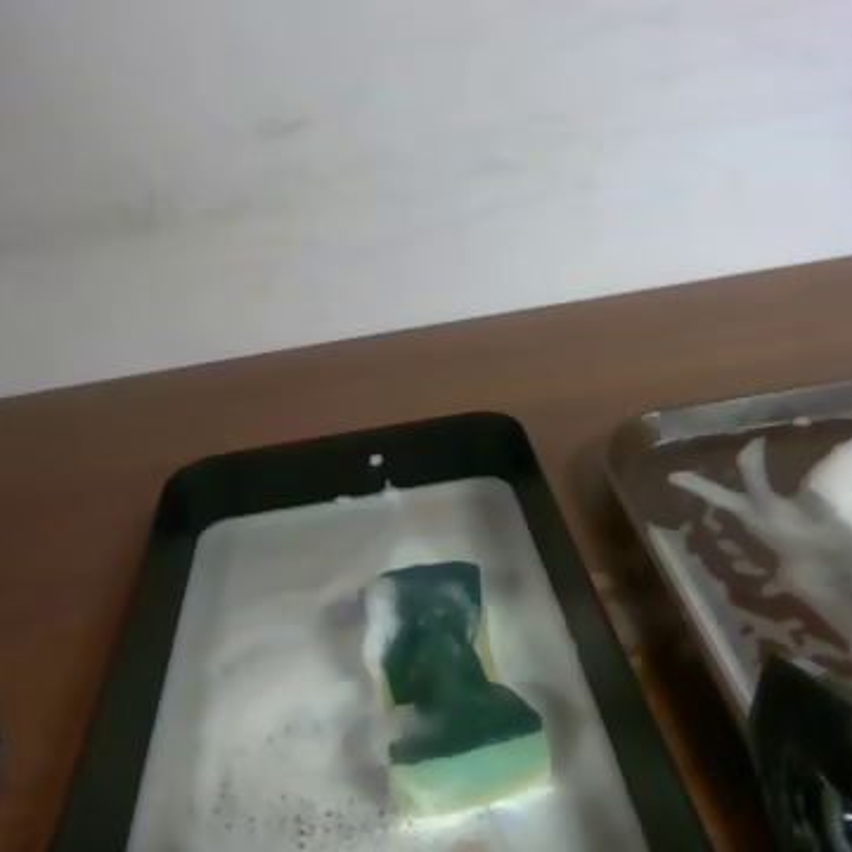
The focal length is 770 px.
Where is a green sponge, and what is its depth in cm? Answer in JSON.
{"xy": [467, 753], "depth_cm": 24.6}
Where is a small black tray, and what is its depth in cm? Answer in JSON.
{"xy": [467, 446], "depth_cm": 41.2}
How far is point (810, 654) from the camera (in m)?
0.29
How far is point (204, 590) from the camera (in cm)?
37.8
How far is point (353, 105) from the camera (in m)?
0.54
